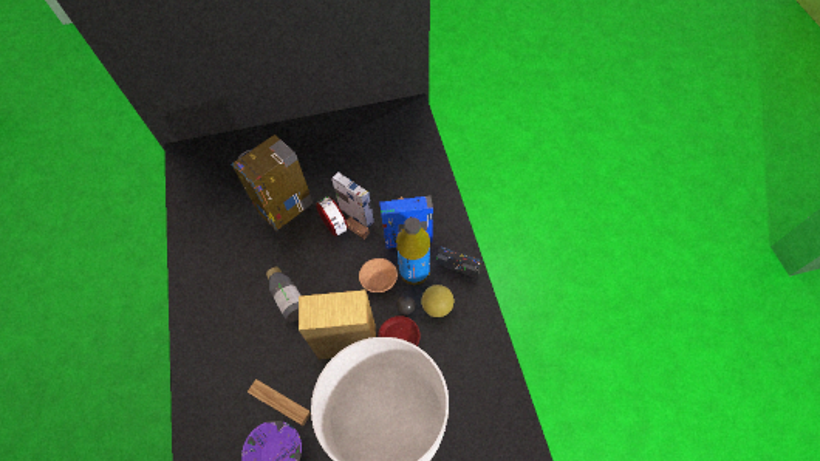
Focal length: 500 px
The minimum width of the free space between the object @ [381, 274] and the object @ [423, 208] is 0.040 meters.
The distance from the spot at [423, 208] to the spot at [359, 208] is 0.163 meters.
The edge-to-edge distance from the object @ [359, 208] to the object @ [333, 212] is 0.016 meters.
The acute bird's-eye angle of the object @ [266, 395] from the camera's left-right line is 30°.
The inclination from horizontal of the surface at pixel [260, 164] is 1°.
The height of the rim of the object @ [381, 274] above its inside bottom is 0.024 meters.
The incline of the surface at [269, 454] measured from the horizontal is 2°.
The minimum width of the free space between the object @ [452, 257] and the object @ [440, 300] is 0.061 meters.
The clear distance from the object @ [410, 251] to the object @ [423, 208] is 0.034 meters.
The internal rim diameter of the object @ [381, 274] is 0.076 meters.
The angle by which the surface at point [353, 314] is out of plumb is 90°.
